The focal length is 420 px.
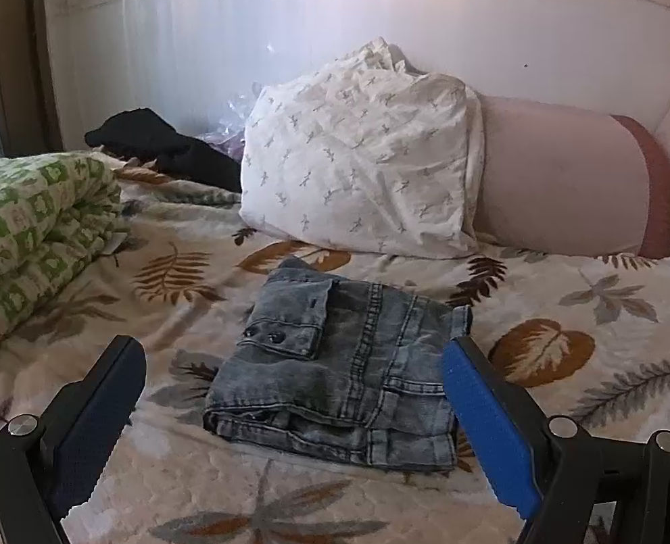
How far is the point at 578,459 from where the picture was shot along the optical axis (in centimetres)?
7.1

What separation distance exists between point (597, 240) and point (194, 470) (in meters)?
0.69

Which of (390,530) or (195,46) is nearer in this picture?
(390,530)

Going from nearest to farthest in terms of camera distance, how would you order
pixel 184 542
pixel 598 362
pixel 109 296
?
pixel 184 542 < pixel 598 362 < pixel 109 296

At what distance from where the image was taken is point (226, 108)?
36.87 inches

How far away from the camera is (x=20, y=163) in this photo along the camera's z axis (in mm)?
474

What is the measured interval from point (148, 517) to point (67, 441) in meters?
0.26

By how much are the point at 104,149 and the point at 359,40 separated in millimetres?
621

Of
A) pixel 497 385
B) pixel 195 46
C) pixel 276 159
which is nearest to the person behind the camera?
pixel 497 385

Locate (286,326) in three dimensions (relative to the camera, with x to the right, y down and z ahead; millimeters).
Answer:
(-43, 48, 366)

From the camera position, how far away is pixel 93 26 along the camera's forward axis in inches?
36.71

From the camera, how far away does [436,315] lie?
1.375ft

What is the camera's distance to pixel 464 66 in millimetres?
802

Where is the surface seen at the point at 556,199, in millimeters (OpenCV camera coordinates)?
(376, -111, 620)

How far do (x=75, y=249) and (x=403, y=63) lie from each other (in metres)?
0.70

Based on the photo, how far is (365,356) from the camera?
366 mm

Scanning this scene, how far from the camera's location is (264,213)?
0.64 meters

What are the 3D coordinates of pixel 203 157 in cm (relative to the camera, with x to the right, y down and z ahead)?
(-24.3, -21.0, 72.1)

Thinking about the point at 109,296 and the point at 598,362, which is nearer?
the point at 598,362

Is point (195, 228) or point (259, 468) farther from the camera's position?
point (195, 228)

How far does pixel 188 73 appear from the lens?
3.127 feet

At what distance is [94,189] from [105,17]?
2.532 ft

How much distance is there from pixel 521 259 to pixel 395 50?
0.52 meters
